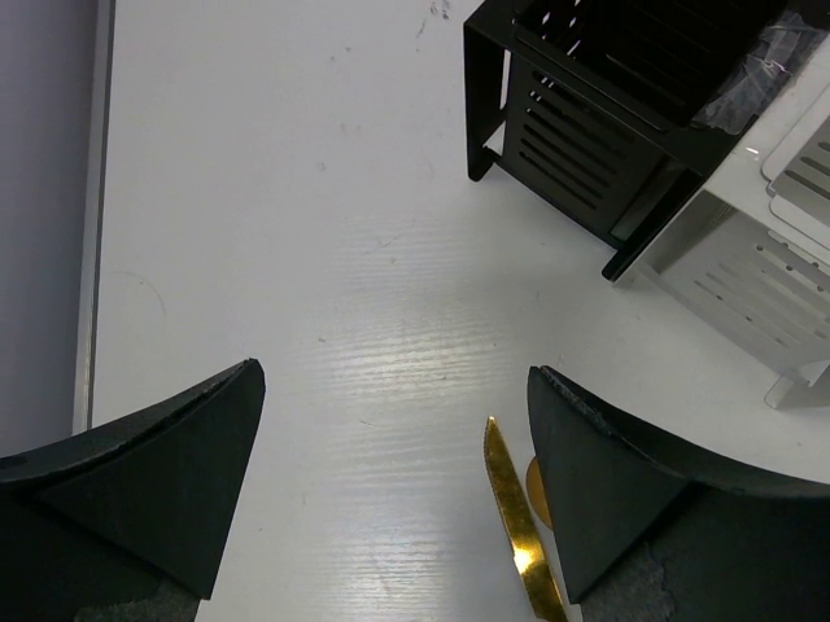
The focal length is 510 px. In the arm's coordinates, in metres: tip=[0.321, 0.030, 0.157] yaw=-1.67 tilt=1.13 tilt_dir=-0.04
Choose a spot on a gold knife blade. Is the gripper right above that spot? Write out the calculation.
Gold knife blade: pixel (528, 551)
Where the gripper would land: (438, 408)
Error right in the picture ≈ 0.049 m
Error up in the picture ≈ -0.077 m
Picture right, in the arm's axes = (cos(yaw), sin(yaw)) = (cos(-1.67), sin(-1.67)) = (-0.099, -0.995)
Picture up, in the arm's axes = (-sin(yaw), cos(yaw)) = (0.995, -0.099)
Move = error right · picture right + error up · picture up = 0.049 · (-0.099, -0.995) + (-0.077) · (0.995, -0.099) = (-0.081, -0.041) m
Goal = tip + move = (0.321, 0.030) + (-0.081, -0.041) = (0.240, -0.011) m
Length of the move = √((-0.081)² + (-0.041)²) = 0.091 m
Lined up (within 0.02 m)? 0.091 ≥ 0.02, so no
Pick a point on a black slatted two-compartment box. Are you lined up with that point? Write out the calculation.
Black slatted two-compartment box: pixel (667, 55)
Where the gripper would land: (438, 408)
Error right in the picture ≈ 0.121 m
Error up in the picture ≈ 0.168 m
Picture right, in the arm's axes = (cos(yaw), sin(yaw)) = (cos(-1.67), sin(-1.67)) = (-0.099, -0.995)
Picture up, in the arm's axes = (-sin(yaw), cos(yaw)) = (0.995, -0.099)
Move = error right · picture right + error up · picture up = 0.121 · (-0.099, -0.995) + 0.168 · (0.995, -0.099) = (0.155, -0.137) m
Goal = tip + move = (0.321, 0.030) + (0.155, -0.137) = (0.476, -0.107) m
Length of the move = √(0.155² + (-0.137)²) = 0.207 m
Lined up (within 0.02 m)? 0.207 ≥ 0.02, so no
